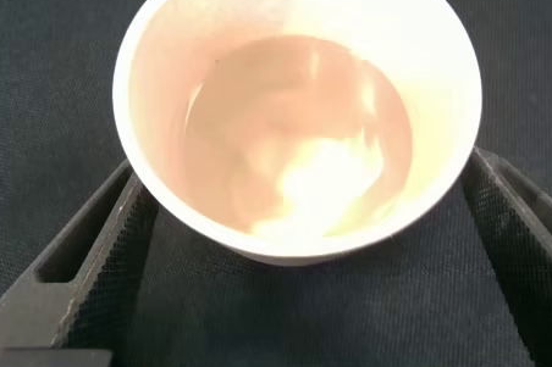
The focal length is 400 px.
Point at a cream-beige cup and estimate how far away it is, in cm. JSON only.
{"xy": [363, 5], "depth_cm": 10.6}
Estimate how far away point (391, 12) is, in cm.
10.3
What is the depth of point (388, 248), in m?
0.16
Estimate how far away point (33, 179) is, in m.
0.17
